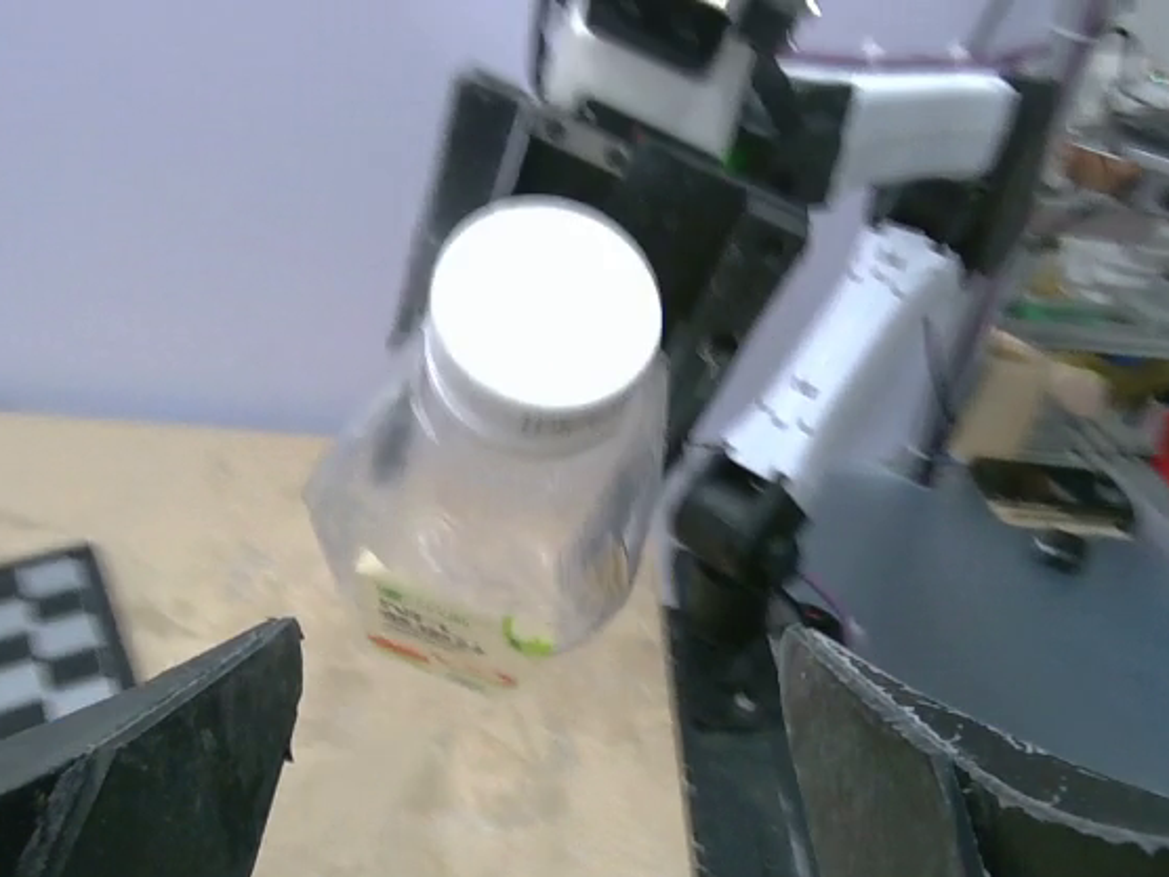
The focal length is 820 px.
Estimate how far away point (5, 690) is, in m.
0.51
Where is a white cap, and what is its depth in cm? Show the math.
Position in the image: (543, 331)
Edges: (531, 447), (556, 197)
Apparent size = √((556 - 531)² + (447 - 197)²) = 251 px
Physical size ≈ 4.4 cm
Distance from the camera = focal length × physical size / apparent size = 820 × 4.4 / 251 = 14.4 cm
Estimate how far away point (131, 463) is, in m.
0.77
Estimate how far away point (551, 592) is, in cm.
17.9
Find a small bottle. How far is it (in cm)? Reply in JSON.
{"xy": [482, 510], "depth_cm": 16.6}
